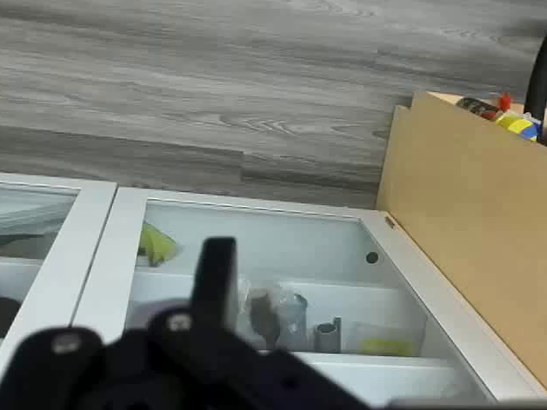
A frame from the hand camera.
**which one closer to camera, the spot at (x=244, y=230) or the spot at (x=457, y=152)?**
The spot at (x=457, y=152)

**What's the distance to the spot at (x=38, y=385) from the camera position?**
About 0.10 m

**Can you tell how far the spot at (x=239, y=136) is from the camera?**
About 1.51 m

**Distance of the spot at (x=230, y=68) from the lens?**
About 1.46 m

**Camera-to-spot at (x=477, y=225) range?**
About 1.06 m

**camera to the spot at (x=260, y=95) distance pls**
About 1.49 m

